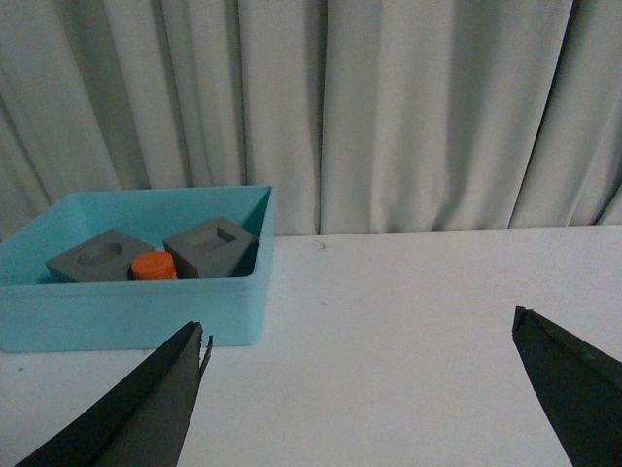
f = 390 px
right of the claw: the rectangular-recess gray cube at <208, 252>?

nope

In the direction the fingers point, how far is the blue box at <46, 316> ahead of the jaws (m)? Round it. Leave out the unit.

0.23

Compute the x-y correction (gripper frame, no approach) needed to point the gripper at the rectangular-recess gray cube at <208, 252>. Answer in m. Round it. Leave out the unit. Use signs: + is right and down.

-0.13, 0.18

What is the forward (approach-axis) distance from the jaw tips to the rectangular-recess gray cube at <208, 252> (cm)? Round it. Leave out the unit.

32

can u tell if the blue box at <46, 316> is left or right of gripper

left

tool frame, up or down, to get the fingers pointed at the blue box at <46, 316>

down

